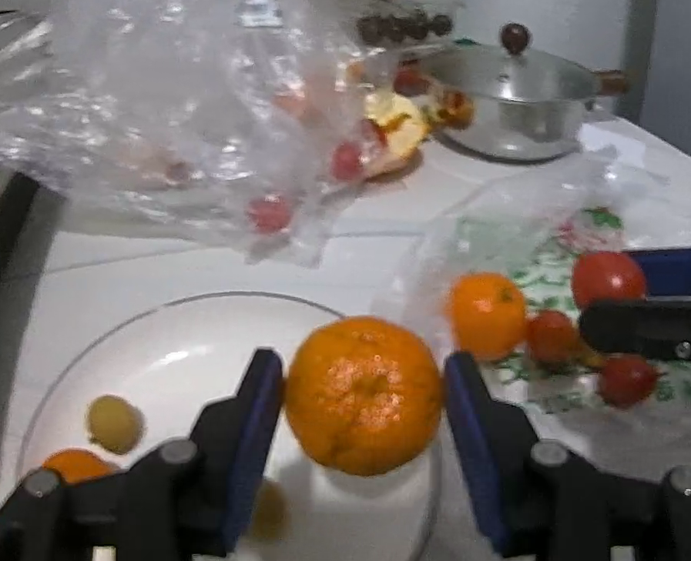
distance camera the point at column 645, row 325
Answer in cm. A rough figure will do. Return JSON.
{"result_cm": 12}
Next: the point at column 457, row 467 or the point at column 669, row 82, which is closer to the camera? Return JSON.
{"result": "point at column 457, row 467"}
Find the distance between the point at column 521, row 45 and the camera. Answer in cm. A rough figure will do. Return JSON.
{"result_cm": 35}
Find the distance between the point at column 129, row 422 and the camera. Answer in cm. A rough figure will do. Return JSON.
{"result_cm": 19}
Order the point at column 93, row 0 and the point at column 253, row 51 by distance to the camera: which is closest? Return JSON.
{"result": "point at column 93, row 0"}
